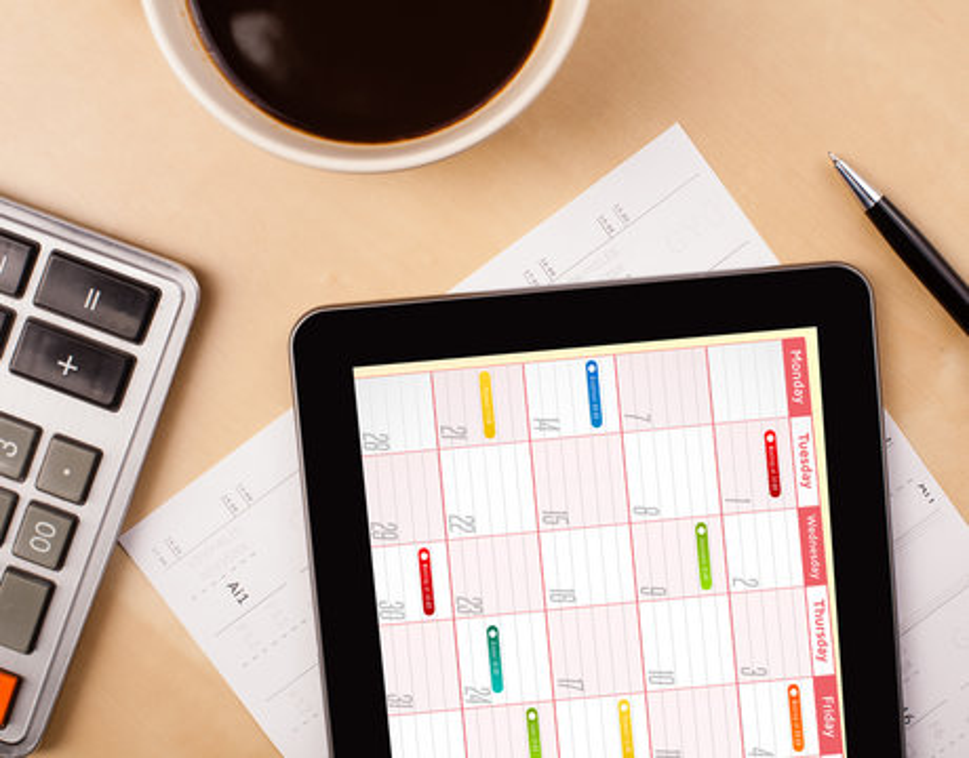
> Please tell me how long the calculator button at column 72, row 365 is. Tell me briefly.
around 2.1 cm
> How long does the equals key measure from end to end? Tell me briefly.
2.1 cm end to end.
